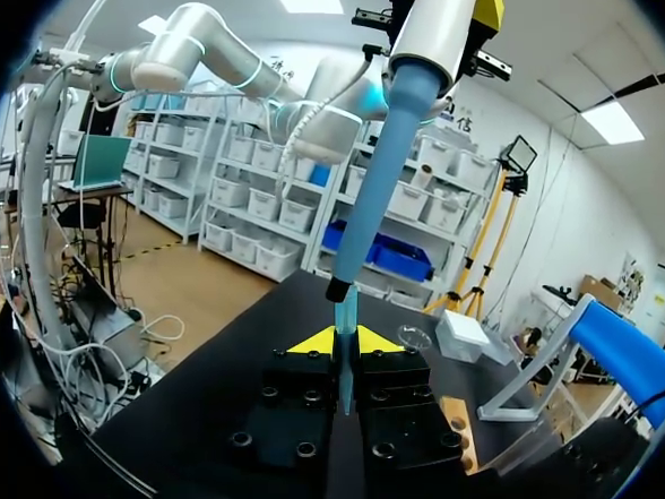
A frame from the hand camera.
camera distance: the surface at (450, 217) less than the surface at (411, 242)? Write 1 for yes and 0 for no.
1

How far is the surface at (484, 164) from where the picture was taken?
About 1.46 m.

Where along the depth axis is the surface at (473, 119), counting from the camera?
About 1.83 m.

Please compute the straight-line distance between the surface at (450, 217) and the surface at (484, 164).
About 0.51 m.

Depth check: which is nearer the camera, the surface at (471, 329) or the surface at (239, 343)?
The surface at (239, 343).

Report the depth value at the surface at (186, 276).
About 1.71 m.

